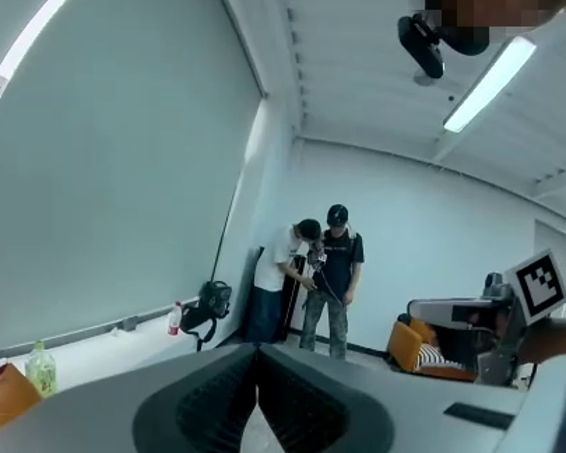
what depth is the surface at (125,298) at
Somewhere near 0.84 metres.
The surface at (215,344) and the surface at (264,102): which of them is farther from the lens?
The surface at (264,102) sits farther back.
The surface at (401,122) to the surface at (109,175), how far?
It comes to 2.86 metres.
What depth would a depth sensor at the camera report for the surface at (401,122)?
Roughly 2.29 metres.
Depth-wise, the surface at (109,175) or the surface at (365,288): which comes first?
the surface at (109,175)
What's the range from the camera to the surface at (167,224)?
The surface at (167,224) sits about 1.09 metres away.
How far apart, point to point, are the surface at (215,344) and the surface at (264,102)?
That's roughly 2.36 metres.
